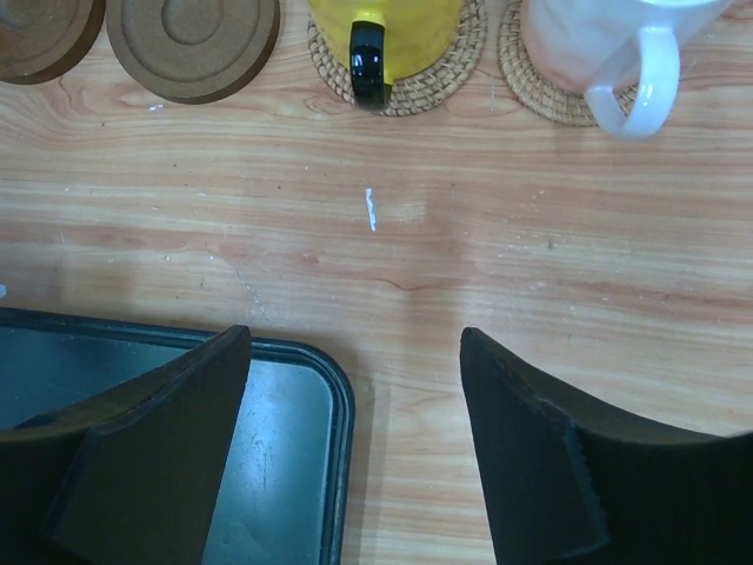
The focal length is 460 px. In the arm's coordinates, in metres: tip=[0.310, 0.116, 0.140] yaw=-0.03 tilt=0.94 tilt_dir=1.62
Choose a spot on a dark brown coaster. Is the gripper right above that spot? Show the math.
Dark brown coaster: pixel (194, 52)
Going straight down, the gripper lands at: (382, 326)
Offset right in the picture ≈ -0.117 m
Offset up in the picture ≈ 0.169 m
Picture right, in the arm's axes = (cos(yaw), sin(yaw)) = (cos(-0.03), sin(-0.03)) = (1.000, -0.030)
Picture up, in the arm's axes = (-sin(yaw), cos(yaw)) = (0.030, 1.000)
Move = offset right · picture right + offset up · picture up = -0.117 · (1.000, -0.030) + 0.169 · (0.030, 1.000) = (-0.112, 0.173) m
Target = tip + move = (0.310, 0.116) + (-0.112, 0.173) = (0.198, 0.289) m
Distance to move = √((-0.112)² + 0.173²) = 0.206 m
Lined up (within 0.02 m)? 0.206 ≥ 0.02, so no
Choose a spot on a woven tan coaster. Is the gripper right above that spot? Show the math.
Woven tan coaster: pixel (419, 93)
Going straight down, the gripper lands at: (382, 326)
Offset right in the picture ≈ 0.022 m
Offset up in the picture ≈ 0.138 m
Picture right, in the arm's axes = (cos(yaw), sin(yaw)) = (cos(-0.03), sin(-0.03)) = (1.000, -0.030)
Picture up, in the arm's axes = (-sin(yaw), cos(yaw)) = (0.030, 1.000)
Move = offset right · picture right + offset up · picture up = 0.022 · (1.000, -0.030) + 0.138 · (0.030, 1.000) = (0.026, 0.137) m
Target = tip + move = (0.310, 0.116) + (0.026, 0.137) = (0.336, 0.253) m
Distance to move = √(0.026² + 0.137²) = 0.139 m
Lined up (within 0.02 m)? 0.139 ≥ 0.02, so no
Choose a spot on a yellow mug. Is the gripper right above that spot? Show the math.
Yellow mug: pixel (385, 40)
Going straight down, the gripper lands at: (382, 326)
Offset right in the picture ≈ 0.006 m
Offset up in the picture ≈ 0.134 m
Picture right, in the arm's axes = (cos(yaw), sin(yaw)) = (cos(-0.03), sin(-0.03)) = (1.000, -0.030)
Picture up, in the arm's axes = (-sin(yaw), cos(yaw)) = (0.030, 1.000)
Move = offset right · picture right + offset up · picture up = 0.006 · (1.000, -0.030) + 0.134 · (0.030, 1.000) = (0.010, 0.134) m
Target = tip + move = (0.310, 0.116) + (0.010, 0.134) = (0.320, 0.250) m
Distance to move = √(0.010² + 0.134²) = 0.134 m
Lined up (within 0.02 m)? 0.134 ≥ 0.02, so no
